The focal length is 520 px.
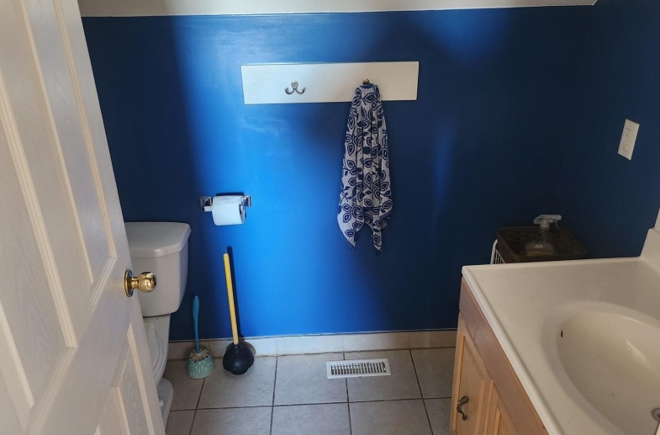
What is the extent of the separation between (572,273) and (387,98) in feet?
2.95

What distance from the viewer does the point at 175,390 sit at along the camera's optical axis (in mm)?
2213

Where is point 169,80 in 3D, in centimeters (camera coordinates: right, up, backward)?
(-58, 50, -188)

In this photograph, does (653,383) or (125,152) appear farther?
(125,152)

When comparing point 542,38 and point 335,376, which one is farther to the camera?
point 335,376

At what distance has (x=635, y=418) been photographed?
1.10 meters

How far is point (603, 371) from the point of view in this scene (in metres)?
1.23

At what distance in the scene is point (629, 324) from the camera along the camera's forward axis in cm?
126

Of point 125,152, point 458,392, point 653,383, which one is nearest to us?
point 653,383

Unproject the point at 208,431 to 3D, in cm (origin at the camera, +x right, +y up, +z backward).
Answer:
(-47, -84, -201)

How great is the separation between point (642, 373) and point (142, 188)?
176 centimetres

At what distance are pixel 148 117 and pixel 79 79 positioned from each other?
1.00 metres

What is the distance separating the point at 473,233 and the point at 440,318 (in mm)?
448

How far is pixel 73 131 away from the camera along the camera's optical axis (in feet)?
2.99

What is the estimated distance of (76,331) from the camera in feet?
2.78

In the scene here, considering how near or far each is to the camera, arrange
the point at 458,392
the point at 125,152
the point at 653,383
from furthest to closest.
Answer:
1. the point at 125,152
2. the point at 458,392
3. the point at 653,383

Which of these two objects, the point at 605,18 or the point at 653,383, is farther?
the point at 605,18

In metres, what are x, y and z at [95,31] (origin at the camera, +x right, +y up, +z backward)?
(-0.82, 0.65, -1.80)

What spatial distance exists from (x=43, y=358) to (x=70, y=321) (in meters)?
0.11

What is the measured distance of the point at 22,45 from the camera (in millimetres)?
740

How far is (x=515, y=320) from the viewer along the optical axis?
127cm

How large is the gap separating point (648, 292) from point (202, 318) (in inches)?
67.9

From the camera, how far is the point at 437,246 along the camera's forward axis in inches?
87.1
